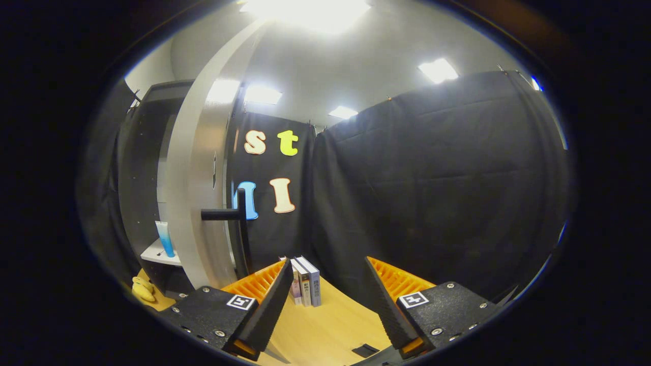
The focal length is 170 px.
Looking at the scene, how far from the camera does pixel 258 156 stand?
49.85 inches

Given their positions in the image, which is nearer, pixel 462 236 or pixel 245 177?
pixel 462 236

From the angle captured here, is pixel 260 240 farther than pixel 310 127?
No

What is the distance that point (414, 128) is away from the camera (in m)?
0.765

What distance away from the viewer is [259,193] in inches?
48.21

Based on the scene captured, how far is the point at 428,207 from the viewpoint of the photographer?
712 mm

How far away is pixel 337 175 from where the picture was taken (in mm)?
1297

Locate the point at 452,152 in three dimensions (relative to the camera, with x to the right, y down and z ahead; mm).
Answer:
(570, -196, 599)

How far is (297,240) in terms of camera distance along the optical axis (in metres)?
1.310

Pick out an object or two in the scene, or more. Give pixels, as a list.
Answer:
- tall grey cabinet door [196, 193]
- blue tube [165, 239]

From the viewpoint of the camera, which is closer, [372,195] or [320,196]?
[372,195]

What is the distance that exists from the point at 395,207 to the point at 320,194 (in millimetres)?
654

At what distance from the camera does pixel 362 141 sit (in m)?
1.113

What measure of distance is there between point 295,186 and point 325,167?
313 mm

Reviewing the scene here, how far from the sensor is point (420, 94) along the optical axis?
0.700 m

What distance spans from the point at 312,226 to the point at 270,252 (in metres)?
0.435

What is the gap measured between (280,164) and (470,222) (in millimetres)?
1395

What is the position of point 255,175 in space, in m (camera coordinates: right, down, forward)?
(-0.588, -0.128, 1.234)
